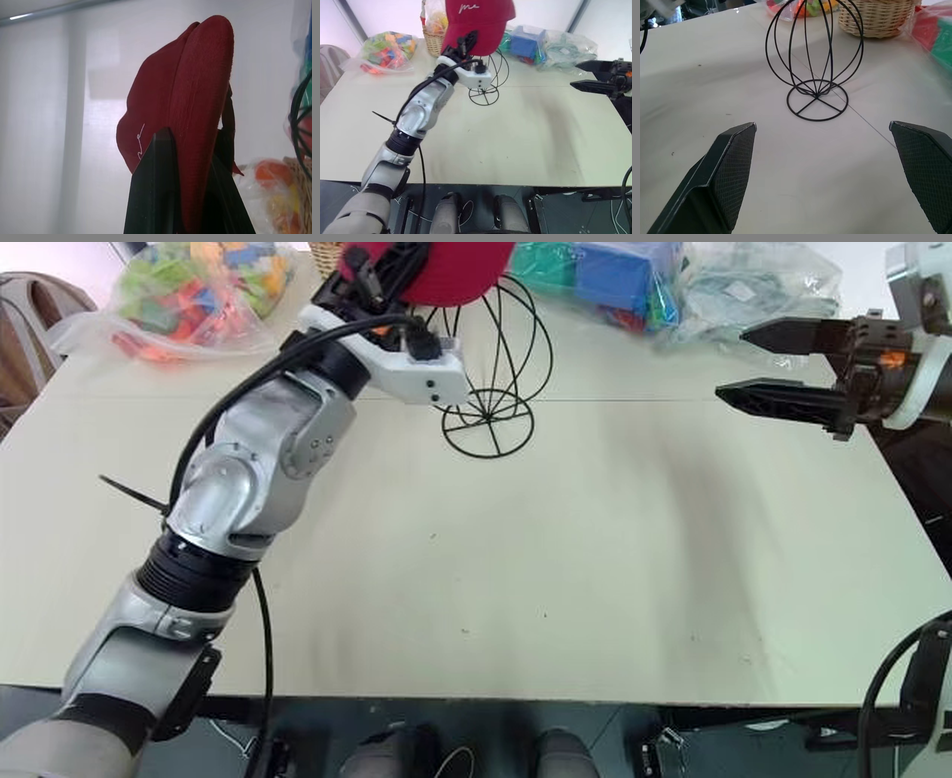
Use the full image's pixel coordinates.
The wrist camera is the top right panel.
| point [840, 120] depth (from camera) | 351mm |
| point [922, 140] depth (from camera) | 75mm |
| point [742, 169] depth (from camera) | 80mm |
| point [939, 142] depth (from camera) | 69mm |
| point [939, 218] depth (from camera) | 67mm |
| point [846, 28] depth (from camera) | 531mm |
